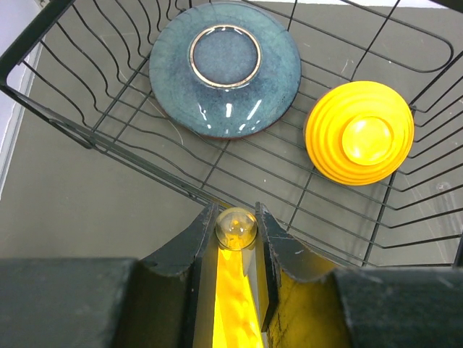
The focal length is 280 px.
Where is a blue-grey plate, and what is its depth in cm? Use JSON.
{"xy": [225, 69], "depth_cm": 36.3}
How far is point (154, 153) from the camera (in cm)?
35.1
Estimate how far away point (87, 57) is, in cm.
42.1
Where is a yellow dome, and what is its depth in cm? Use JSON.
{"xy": [359, 133], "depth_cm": 30.2}
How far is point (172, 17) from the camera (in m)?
0.460
